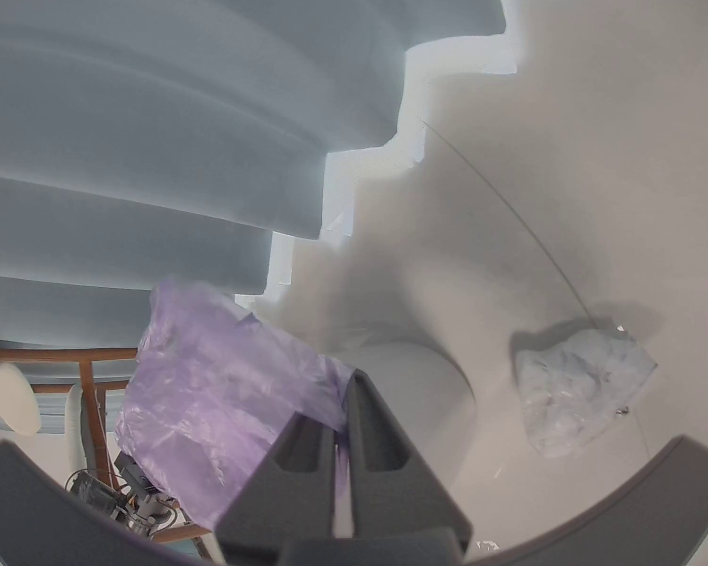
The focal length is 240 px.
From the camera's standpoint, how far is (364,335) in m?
0.35

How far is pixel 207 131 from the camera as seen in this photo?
0.21 metres

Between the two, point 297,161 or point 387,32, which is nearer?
point 387,32

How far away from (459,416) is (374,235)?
241mm

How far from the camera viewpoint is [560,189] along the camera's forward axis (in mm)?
180

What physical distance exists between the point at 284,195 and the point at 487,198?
0.801 ft

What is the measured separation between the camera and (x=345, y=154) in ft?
1.16

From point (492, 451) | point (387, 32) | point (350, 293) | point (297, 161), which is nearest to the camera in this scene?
point (387, 32)

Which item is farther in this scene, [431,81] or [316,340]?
[316,340]

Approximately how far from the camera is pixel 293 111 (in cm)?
23.4

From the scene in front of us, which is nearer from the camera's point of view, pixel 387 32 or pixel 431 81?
pixel 387 32

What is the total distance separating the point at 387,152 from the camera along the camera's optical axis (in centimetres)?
30.8

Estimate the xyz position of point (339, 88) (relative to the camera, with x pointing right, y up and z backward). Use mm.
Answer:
(-13, 181, -187)

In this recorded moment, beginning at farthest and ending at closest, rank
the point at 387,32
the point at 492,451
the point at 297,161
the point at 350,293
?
the point at 350,293 → the point at 297,161 → the point at 492,451 → the point at 387,32

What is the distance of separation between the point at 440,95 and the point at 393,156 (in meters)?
0.10

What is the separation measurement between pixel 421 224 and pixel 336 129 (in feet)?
0.52

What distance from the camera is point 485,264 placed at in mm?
238

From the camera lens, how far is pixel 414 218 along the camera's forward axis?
29.0cm

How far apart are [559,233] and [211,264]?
1.572 feet

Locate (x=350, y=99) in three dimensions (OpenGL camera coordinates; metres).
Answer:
(-0.003, 0.181, -0.203)

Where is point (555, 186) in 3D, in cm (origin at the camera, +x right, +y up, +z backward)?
(19.4, 8.6, -18.3)

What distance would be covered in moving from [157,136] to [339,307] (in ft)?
1.06

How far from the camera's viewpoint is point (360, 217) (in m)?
0.34
